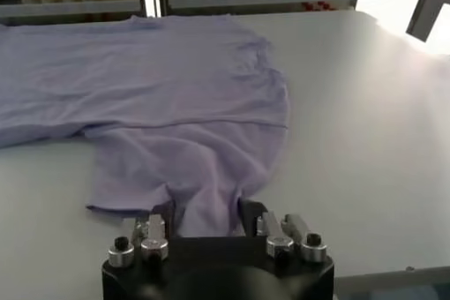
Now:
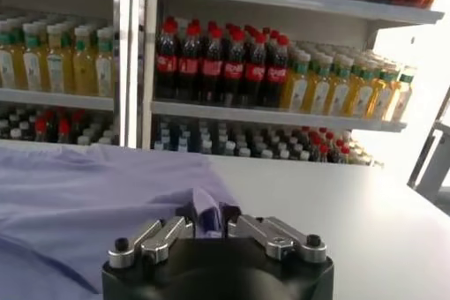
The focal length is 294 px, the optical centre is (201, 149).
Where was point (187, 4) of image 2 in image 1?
out of view
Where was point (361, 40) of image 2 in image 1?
out of view
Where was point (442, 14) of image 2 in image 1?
out of view
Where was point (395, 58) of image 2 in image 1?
out of view
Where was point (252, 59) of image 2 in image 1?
out of view
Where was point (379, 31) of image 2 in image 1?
out of view
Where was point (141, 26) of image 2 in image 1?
out of view
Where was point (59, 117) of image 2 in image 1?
out of view
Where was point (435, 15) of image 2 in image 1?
out of view
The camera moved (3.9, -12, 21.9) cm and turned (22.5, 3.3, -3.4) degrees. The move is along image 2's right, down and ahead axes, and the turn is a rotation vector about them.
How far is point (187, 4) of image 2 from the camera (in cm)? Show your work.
Match in image 1: out of view, so can't triangulate
Depth by eye ≈ 113.2 cm
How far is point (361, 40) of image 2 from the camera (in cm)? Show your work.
Match in image 1: out of view, so can't triangulate
Depth by eye ≈ 124.8 cm
